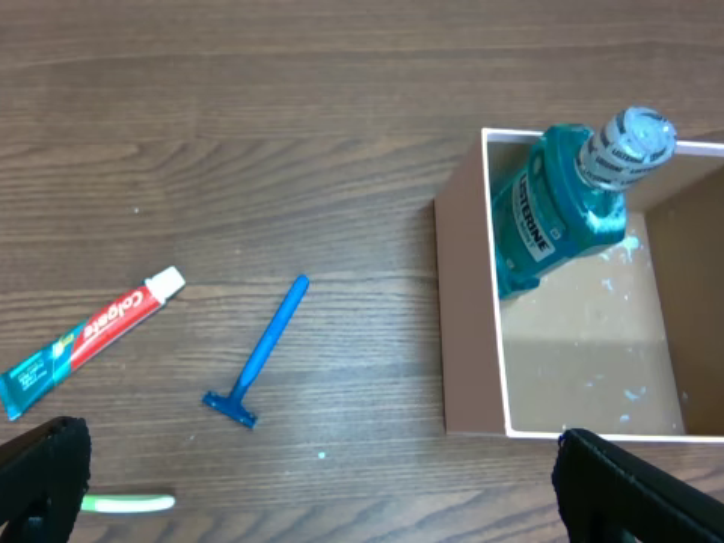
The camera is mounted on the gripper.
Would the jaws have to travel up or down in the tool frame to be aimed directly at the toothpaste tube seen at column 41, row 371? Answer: Down
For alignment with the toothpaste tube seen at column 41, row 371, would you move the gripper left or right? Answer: Left
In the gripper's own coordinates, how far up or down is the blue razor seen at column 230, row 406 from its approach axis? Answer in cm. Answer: Down: 16.1 cm
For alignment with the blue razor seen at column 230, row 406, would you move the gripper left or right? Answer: Left
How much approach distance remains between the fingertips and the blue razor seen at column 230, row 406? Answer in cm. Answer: 19.3 cm
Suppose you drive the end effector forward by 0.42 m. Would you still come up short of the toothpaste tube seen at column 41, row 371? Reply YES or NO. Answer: NO
